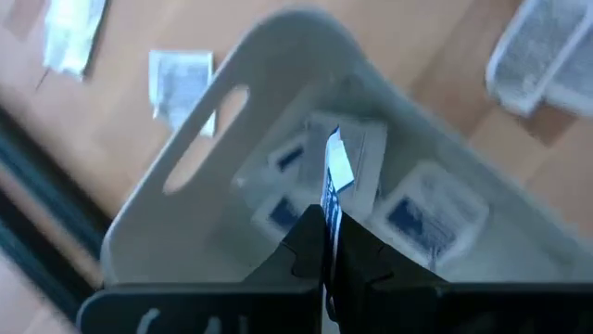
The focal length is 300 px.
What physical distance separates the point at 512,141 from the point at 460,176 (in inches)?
1.29

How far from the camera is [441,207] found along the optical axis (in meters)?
0.169

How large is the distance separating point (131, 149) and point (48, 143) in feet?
0.245

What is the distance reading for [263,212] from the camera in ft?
0.607

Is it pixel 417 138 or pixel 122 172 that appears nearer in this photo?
pixel 417 138

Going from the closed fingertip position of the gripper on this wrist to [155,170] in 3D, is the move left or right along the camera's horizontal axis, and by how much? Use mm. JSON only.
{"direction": "left", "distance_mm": 67}

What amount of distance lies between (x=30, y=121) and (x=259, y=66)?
0.222 m

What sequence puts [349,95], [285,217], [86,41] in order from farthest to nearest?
[86,41], [285,217], [349,95]

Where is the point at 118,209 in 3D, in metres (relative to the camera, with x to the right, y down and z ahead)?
(-0.133, 0.029, 0.220)

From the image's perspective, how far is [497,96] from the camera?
15.9 cm

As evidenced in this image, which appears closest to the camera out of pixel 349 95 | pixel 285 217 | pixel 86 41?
pixel 349 95

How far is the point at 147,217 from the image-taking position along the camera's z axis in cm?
13.4

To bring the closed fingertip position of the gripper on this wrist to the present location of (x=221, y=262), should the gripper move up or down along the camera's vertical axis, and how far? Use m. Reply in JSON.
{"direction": "down", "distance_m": 0.037}

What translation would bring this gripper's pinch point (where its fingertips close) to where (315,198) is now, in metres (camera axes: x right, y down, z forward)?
(0.000, -0.003, 0.066)

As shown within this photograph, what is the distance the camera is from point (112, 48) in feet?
0.683

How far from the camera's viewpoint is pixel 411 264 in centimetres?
6.6

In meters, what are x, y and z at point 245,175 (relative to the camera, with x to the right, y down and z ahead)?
(-0.032, 0.004, 0.180)

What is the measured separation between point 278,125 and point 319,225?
0.096m

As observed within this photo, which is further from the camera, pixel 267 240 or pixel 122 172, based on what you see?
pixel 122 172

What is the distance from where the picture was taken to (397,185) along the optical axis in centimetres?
17.4

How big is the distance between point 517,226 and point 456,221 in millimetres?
32

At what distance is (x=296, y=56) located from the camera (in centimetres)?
12.7

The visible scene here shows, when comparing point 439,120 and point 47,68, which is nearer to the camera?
point 439,120

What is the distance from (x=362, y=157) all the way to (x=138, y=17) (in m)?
0.177

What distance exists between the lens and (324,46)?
0.120 meters

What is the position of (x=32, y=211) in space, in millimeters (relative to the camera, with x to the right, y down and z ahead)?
(-211, 34, 236)

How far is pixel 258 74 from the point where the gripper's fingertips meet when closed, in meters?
0.065
